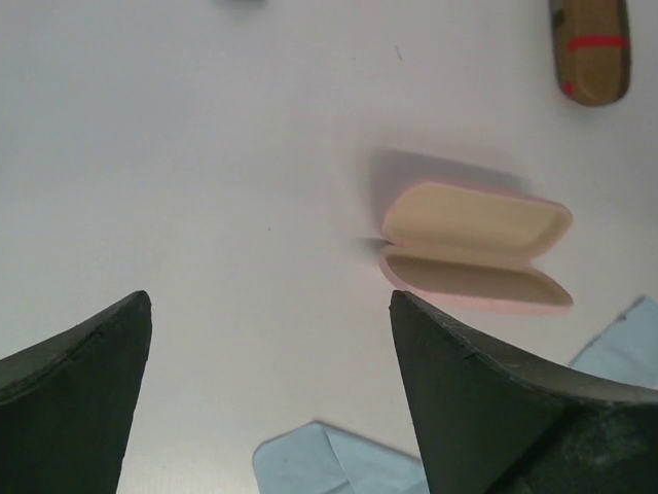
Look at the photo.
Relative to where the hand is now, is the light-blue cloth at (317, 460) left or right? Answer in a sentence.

To line up with the light-blue cloth at (317, 460), the gripper must shift right.

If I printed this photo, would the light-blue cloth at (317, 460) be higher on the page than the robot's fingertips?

No.

